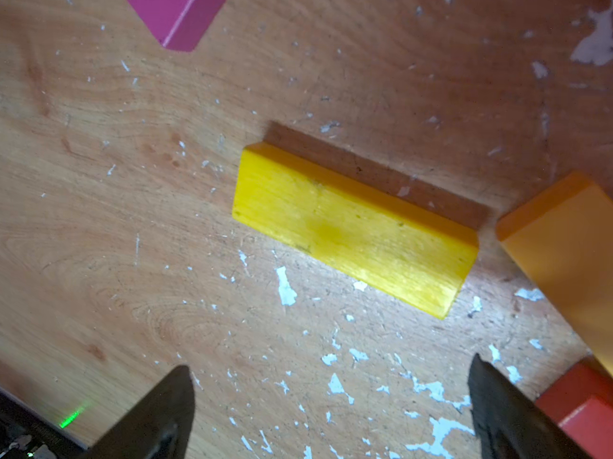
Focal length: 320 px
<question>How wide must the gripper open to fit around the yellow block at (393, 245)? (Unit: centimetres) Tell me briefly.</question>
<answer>Somewhere near 3.2 cm.</answer>
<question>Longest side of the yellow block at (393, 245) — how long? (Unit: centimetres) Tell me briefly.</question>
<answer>About 9.1 cm.</answer>
